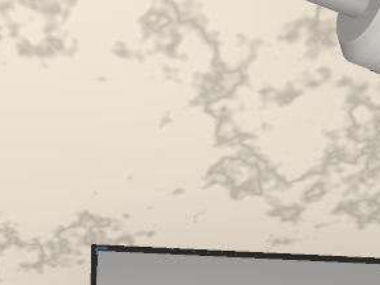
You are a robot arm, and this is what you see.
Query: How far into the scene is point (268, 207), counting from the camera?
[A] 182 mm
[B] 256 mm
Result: [A] 182 mm
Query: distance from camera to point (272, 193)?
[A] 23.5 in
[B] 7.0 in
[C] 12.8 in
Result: [B] 7.0 in
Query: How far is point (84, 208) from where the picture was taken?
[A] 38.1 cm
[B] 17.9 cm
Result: [B] 17.9 cm
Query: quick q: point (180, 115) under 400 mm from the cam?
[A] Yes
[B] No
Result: [A] Yes
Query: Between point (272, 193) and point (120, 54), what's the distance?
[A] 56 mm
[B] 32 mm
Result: [A] 56 mm
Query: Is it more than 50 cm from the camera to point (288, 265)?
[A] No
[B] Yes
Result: [A] No
